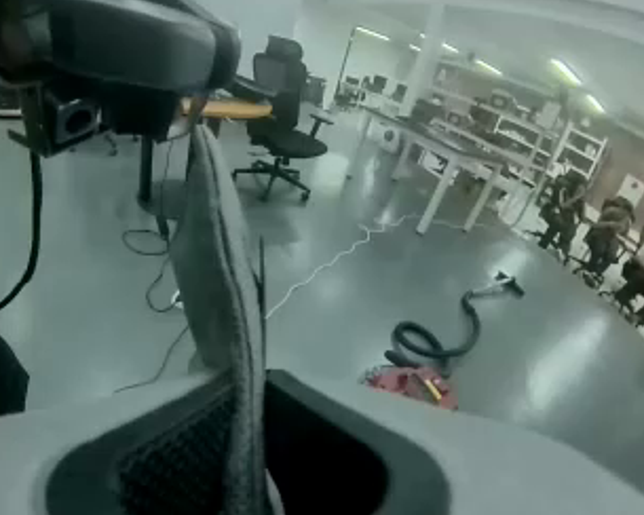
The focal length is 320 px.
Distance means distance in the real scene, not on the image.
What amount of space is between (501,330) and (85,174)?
297.3cm

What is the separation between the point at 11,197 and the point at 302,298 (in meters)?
1.905

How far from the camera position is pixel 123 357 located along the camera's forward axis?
3.327 feet

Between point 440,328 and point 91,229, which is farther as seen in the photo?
point 440,328

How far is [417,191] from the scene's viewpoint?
360.1cm

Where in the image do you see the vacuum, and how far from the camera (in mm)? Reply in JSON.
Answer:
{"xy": [414, 387], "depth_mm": 824}

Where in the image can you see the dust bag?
(222, 277)

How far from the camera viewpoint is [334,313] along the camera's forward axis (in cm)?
159.5

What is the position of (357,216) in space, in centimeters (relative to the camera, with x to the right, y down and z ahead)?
(29.4, -32.7, 256.6)

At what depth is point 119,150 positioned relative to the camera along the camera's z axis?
221.0cm

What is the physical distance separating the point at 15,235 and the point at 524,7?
5.190 metres

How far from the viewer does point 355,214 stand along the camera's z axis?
2.571 metres

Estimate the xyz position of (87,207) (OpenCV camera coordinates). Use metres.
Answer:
(-1.384, -0.260, 1.543)

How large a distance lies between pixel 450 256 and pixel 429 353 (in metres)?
1.190

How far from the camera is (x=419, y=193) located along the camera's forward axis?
11.617ft

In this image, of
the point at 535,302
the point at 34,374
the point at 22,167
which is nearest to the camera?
the point at 34,374

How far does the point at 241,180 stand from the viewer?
96.48 inches

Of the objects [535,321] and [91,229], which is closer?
[91,229]

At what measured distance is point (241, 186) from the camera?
2.354 metres
